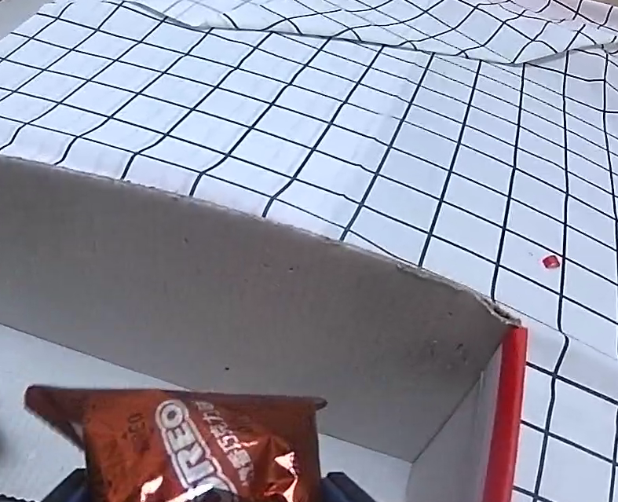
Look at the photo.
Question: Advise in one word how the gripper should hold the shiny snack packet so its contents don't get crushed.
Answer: Gently

Question: At what distance from the camera does pixel [455, 11] appear? In meters, please.
Answer: 0.632 m from the camera.

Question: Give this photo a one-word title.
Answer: Snack

Question: Quick one: depth of pixel [578, 334]? In meters, please.
Answer: 0.337 m, roughly.

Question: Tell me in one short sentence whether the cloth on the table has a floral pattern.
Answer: No, the cloth has a grid of dark lines on white.

Question: Judging by depth only, is pixel [154, 150] nearer to the viewer than the brown Oreo packet at [201, 488]? Yes or no?
Answer: no

